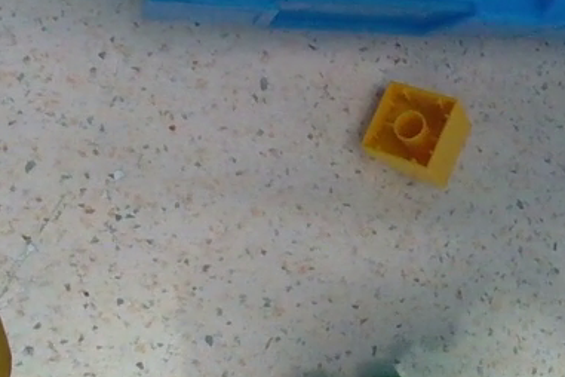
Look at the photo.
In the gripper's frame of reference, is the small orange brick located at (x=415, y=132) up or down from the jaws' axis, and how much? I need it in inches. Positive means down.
1.5
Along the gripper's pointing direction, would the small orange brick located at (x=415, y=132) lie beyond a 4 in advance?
yes
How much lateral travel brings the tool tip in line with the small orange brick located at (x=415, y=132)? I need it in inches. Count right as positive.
2.1
